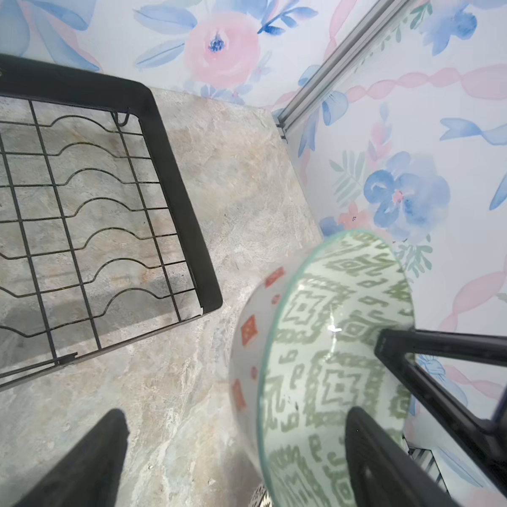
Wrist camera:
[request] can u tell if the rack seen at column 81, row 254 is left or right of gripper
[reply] left
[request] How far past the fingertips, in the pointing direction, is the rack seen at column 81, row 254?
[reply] about 21.5 centimeters
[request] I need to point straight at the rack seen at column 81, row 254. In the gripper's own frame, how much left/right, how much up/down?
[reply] 16.3 centimeters left and 4.2 centimeters down
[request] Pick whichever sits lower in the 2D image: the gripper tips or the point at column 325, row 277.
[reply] the gripper tips
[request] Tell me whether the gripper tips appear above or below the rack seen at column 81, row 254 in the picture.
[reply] below
